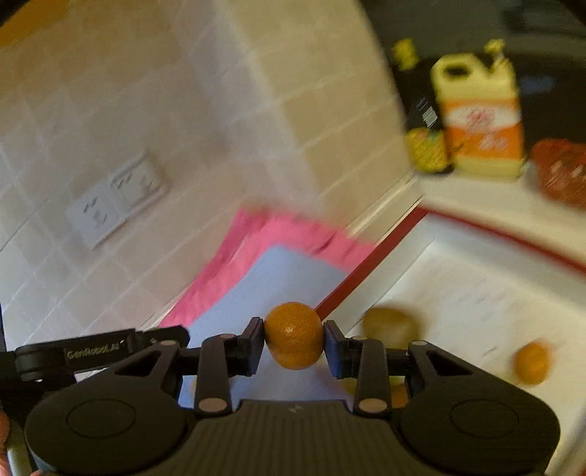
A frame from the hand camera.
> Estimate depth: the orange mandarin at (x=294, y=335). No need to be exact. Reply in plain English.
The distance from the camera to the orange mandarin at (x=294, y=335) is 119 millimeters.
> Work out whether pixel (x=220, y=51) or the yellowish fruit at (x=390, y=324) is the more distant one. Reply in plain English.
Comparing the yellowish fruit at (x=390, y=324) and pixel (x=220, y=51), the more distant object is pixel (x=220, y=51).
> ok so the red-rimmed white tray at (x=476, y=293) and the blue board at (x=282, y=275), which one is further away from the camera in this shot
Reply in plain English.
Of the red-rimmed white tray at (x=476, y=293) and the blue board at (x=282, y=275), the camera is farther from the blue board.
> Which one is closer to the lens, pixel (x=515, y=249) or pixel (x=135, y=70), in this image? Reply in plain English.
Between pixel (x=515, y=249) and pixel (x=135, y=70), the lens is nearest to pixel (x=515, y=249).
